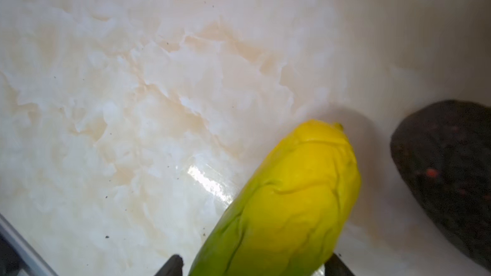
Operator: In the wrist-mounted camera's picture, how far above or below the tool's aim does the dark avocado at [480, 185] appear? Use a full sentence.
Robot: Looking through the wrist camera, the vertical separation between the gripper's forward line and the dark avocado at [480, 185] is 4.9 centimeters up.
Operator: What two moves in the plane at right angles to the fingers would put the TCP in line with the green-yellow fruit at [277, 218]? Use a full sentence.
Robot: The in-plane displacement between the gripper axis and the green-yellow fruit at [277, 218] amounts to 1.0 centimeters right and 3.1 centimeters up.
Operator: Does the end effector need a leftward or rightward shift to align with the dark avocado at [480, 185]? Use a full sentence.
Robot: Relative to the gripper, the dark avocado at [480, 185] is on the right.
